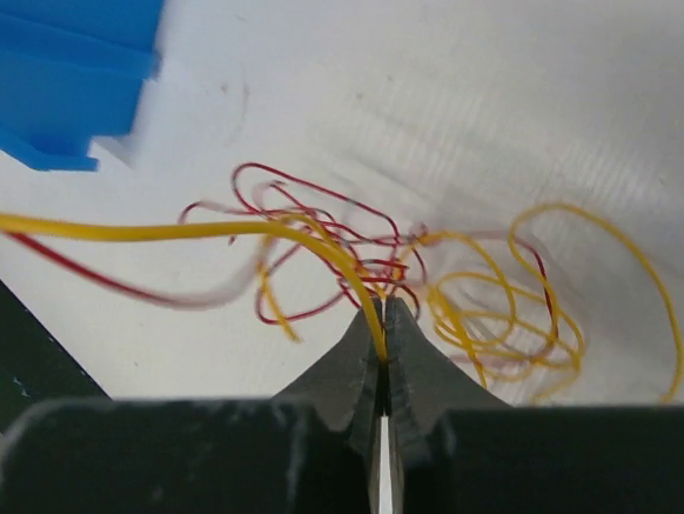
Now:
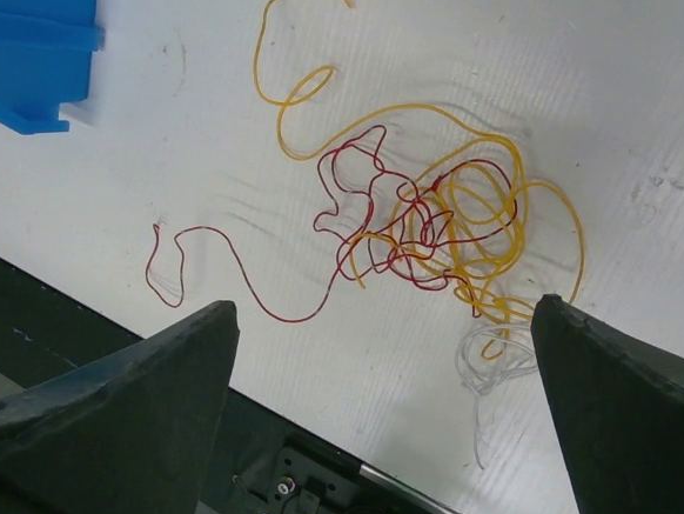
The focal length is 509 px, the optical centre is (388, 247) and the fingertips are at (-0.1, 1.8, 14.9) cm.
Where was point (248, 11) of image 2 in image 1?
[337, 53]
